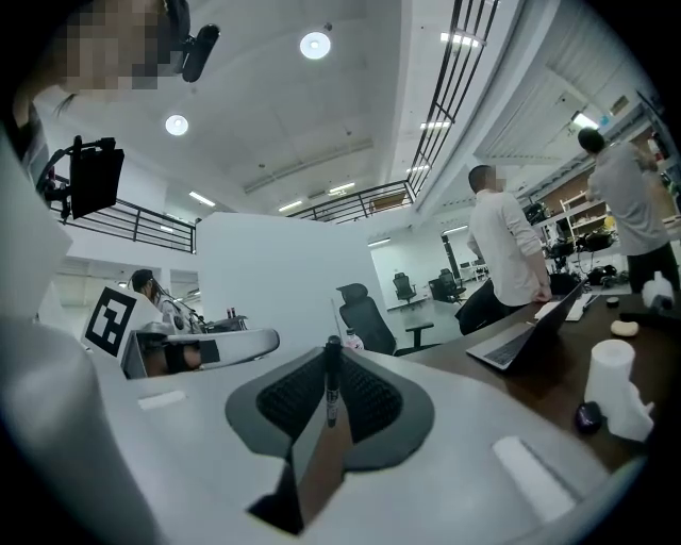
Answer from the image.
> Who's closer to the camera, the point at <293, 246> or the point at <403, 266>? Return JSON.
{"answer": "point at <293, 246>"}
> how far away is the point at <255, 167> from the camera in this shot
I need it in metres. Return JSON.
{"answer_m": 4.99}
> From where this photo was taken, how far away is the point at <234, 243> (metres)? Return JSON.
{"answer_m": 2.98}
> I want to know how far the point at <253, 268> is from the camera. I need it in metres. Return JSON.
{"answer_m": 2.82}
